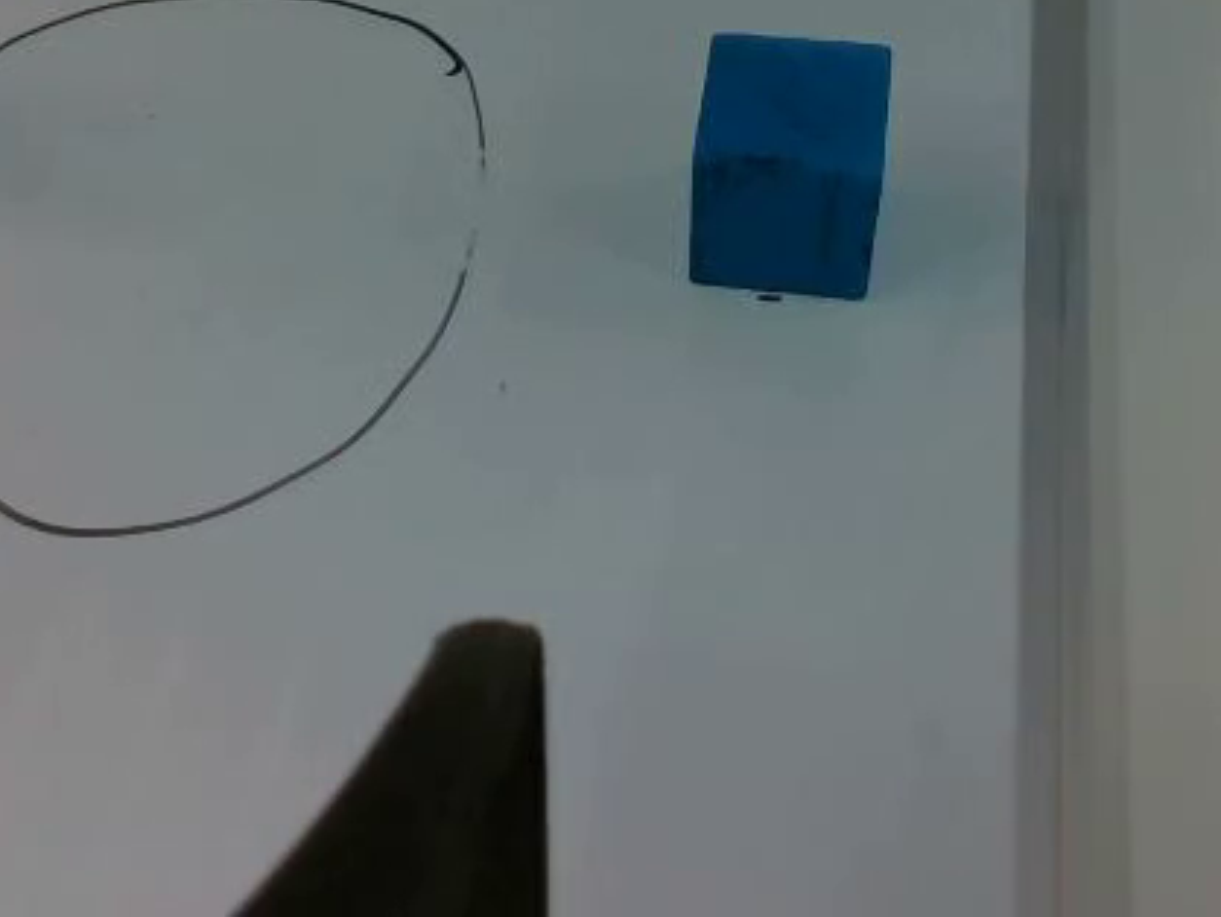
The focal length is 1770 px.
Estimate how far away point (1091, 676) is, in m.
0.409
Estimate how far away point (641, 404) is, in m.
0.464
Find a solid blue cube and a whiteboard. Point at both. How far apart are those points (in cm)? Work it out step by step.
Solid blue cube: at (793, 112), depth: about 46.0 cm
Whiteboard: at (197, 238), depth: about 51.1 cm
Difference in the image plane: about 16.9 cm
Depth difference = 51.1 - 46.0 = 5.1 cm
Straight-line distance = sqrt(difference in the image plane^2 + depth difference^2) = sqrt(16.9^2 + 5.1^2) = 17.7 cm
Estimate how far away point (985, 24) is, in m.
0.555
